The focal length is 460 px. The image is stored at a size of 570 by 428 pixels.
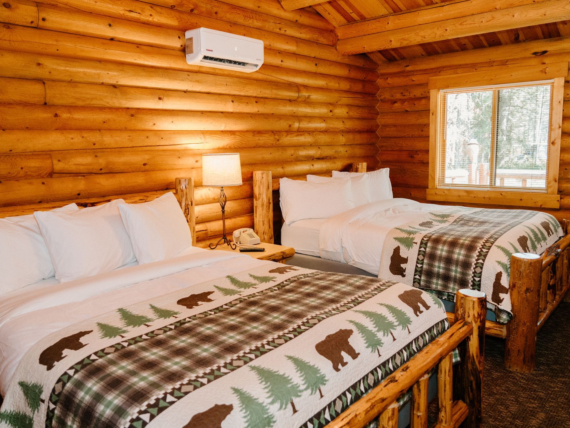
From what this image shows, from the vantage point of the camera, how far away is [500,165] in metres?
5.06

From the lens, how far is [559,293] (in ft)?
11.7

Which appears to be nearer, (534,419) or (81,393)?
(81,393)

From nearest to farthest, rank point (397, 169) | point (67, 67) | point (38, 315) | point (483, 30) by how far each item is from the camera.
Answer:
point (38, 315) → point (67, 67) → point (483, 30) → point (397, 169)

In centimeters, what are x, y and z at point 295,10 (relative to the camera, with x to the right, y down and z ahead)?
(10, -202, 455)

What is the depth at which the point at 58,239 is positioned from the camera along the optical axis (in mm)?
2479

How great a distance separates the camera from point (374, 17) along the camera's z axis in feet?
15.8

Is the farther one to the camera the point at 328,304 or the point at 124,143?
the point at 124,143

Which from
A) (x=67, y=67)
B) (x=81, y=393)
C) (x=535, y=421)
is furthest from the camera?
(x=67, y=67)

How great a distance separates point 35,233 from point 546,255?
3.42 meters

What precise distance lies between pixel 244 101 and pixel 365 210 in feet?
4.84

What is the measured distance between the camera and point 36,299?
2102 mm

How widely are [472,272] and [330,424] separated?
198 cm

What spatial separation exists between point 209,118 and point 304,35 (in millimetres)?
1585

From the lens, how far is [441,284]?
3169mm

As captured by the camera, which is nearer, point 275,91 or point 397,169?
point 275,91

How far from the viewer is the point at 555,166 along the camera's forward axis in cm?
462

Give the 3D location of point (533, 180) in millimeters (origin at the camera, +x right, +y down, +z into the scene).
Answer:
(2663, -363, 4832)

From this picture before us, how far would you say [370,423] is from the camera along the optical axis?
166 centimetres

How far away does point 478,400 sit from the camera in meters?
2.15

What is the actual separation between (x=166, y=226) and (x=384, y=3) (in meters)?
3.23

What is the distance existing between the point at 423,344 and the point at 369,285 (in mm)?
411

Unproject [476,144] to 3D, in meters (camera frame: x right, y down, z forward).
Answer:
(2.20, -0.80, 5.20)
